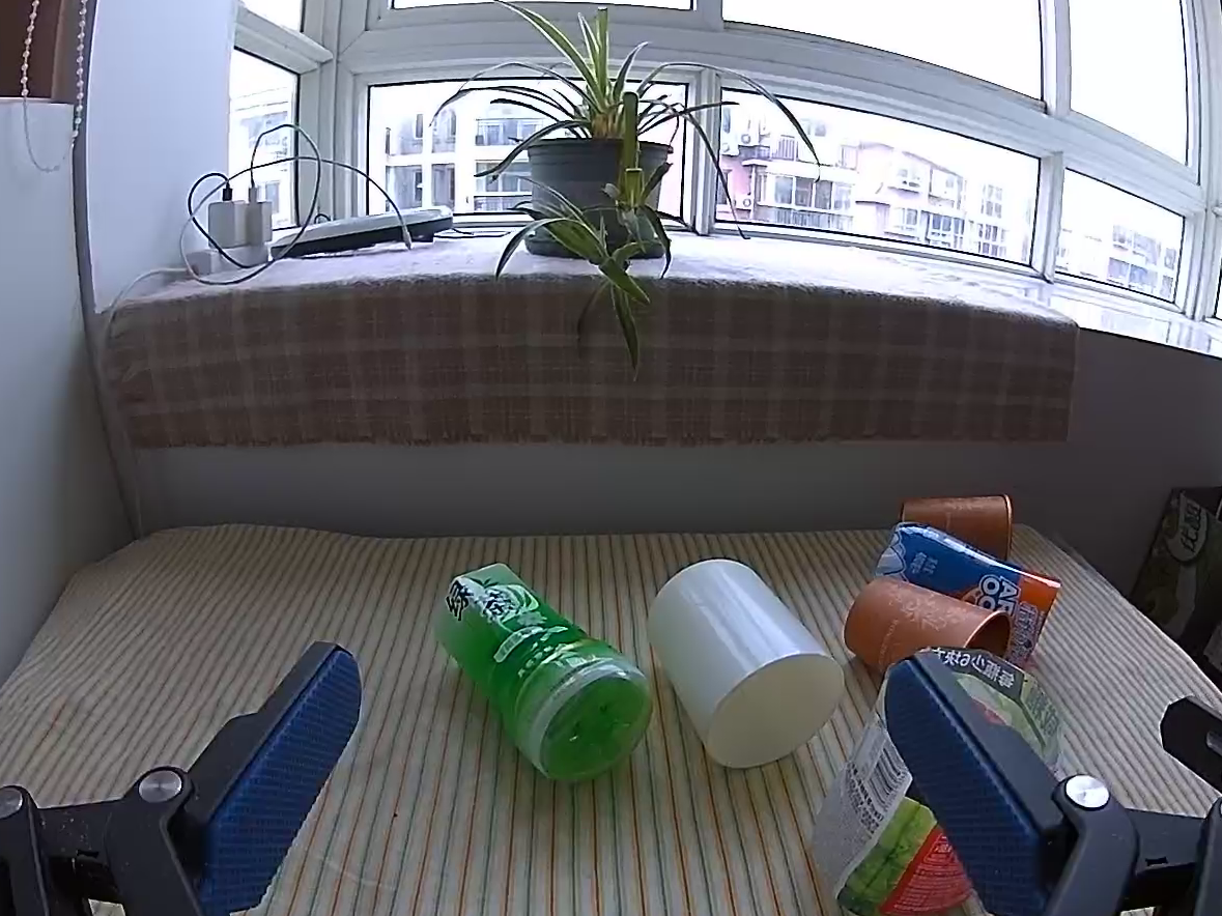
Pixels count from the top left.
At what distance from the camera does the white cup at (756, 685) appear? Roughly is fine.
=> The camera is 26 centimeters from the white cup at (756, 685).
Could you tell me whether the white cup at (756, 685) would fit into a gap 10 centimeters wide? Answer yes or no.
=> yes
